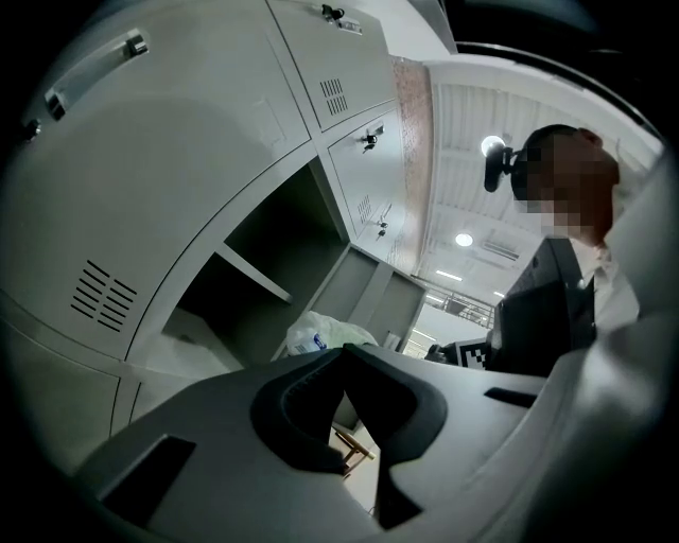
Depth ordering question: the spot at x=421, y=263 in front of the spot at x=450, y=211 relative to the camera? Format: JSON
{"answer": false}

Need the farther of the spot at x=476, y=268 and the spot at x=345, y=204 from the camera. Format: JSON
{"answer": "spot at x=476, y=268"}

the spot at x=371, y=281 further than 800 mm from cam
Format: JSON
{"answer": false}

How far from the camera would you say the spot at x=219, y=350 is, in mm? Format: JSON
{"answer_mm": 309}

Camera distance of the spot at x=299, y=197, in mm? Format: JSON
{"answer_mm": 393}

